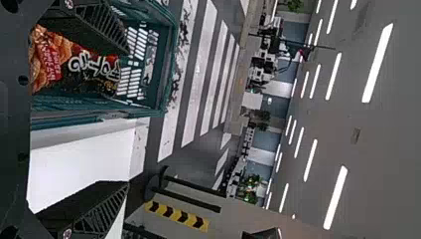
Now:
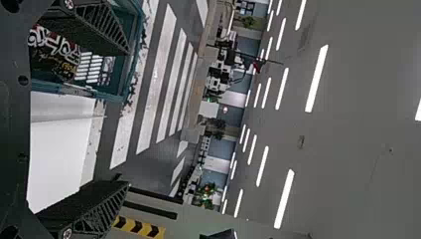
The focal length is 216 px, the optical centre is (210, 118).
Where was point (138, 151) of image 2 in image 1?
[183, 145]
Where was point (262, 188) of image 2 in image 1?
[310, 184]
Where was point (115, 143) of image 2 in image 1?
[162, 138]
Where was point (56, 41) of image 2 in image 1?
[97, 63]
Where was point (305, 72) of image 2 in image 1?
[362, 57]
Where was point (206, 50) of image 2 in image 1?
[248, 40]
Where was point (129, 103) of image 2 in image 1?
[173, 98]
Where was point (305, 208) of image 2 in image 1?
[360, 210]
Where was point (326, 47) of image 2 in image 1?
[390, 26]
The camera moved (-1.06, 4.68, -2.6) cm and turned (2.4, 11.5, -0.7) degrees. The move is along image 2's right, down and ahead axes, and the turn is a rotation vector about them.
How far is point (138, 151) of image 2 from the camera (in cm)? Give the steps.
Match in image 1: (183, 145)
Lens distortion: small
Corrected for the turn = (183, 145) rotated by (-2.4, -11.5, 0.7) degrees = (136, 155)
Shift in y = 155 - 151 = 4 px, too small to triangulate
Depth by eye: about 329.9 cm
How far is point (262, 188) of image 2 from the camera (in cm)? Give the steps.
Match in image 1: (310, 184)
Lens distortion: small
Corrected for the turn = (310, 184) rotated by (-2.4, -11.5, 0.7) degrees = (261, 190)
Shift in y = 190 - 188 = 2 px, too small to triangulate
Depth by eye: about 601.1 cm
